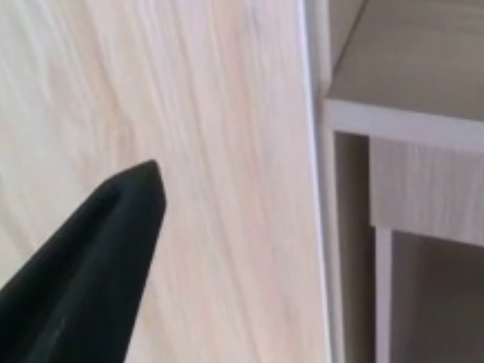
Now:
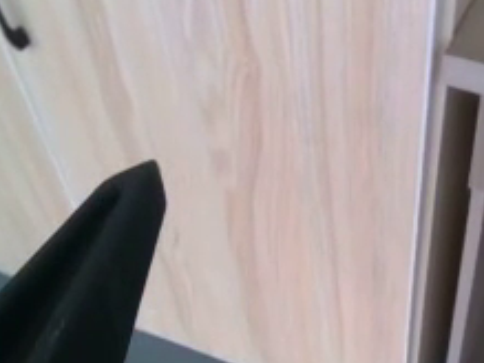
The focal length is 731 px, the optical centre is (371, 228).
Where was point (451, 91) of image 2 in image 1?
[338, 135]
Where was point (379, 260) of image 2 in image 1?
[290, 307]
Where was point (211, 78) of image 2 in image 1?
[81, 142]
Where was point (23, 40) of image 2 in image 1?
out of view
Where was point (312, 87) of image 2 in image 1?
[192, 142]
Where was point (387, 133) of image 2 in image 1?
[278, 182]
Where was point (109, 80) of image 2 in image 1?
out of view
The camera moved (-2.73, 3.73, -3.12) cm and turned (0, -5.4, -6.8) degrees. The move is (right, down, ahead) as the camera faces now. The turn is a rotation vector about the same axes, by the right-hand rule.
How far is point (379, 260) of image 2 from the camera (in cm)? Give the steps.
Match in image 1: (290, 307)
Lens distortion: small
With the camera's turn undone = (290, 307) rotated by (0, 5.4, 6.8) degrees = (350, 300)
Parallax in y = 300 - 260 = 40 px
Pixels from centre = 300 - 228 = 72 px
Depth = (focal length · move down - pixels from centre · move ahead) / parallax = (731 · 3.73 - 72 · (-3.12)) / 40 = (2726.63 - (-224.64)) / 40 = 2951.27 / 40 = 73.8 cm
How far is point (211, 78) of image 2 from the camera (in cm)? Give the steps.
Match in image 1: (81, 142)
Lens distortion: small
With the camera's turn undone = (81, 142) rotated by (0, 5.4, 6.8) degrees = (170, 116)
Parallax in x = 170 - 211 = -41 px
Pixels from centre = 170 - 371 = -201 px
Depth = (focal length · move right - pixels from centre · move ahead) / parallax = (731 · (-2.73) - (-201) · (-3.12)) / (-41) = (-1995.63 - 627.12) / (-41) = -2622.75 / (-41) = 64.0 cm
